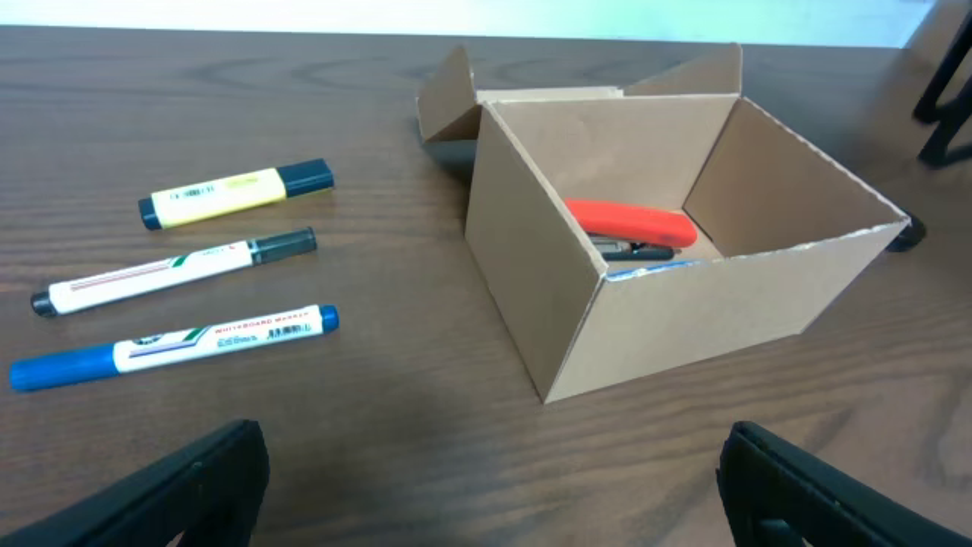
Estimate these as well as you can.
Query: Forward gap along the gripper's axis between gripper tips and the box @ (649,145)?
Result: 0.270 meters
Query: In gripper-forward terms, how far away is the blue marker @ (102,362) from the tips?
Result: 0.111 meters
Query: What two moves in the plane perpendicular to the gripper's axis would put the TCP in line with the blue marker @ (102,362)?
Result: left by 0.177 meters, down by 0.062 meters
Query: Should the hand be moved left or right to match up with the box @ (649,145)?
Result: right
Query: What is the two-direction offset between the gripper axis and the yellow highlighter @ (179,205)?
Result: left by 0.189 meters, down by 0.022 meters
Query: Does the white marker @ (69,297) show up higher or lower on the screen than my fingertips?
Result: higher
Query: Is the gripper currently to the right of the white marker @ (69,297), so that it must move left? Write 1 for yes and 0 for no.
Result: 1
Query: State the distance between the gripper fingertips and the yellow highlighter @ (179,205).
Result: 0.287 meters
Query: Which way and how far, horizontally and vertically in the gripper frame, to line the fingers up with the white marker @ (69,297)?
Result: left by 0.211 meters, down by 0.046 meters
